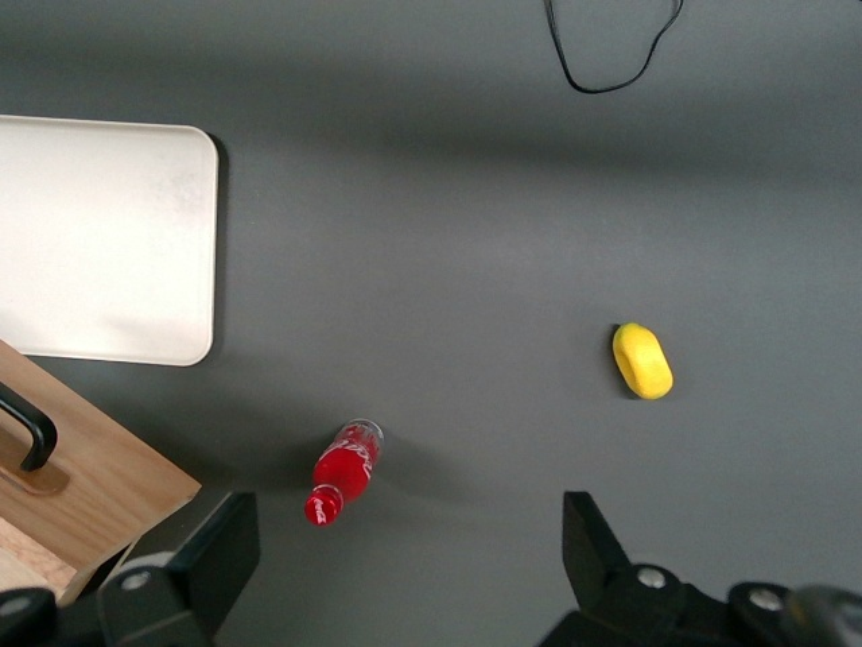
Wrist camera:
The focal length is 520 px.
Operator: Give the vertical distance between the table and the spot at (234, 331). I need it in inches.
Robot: 0.0 inches
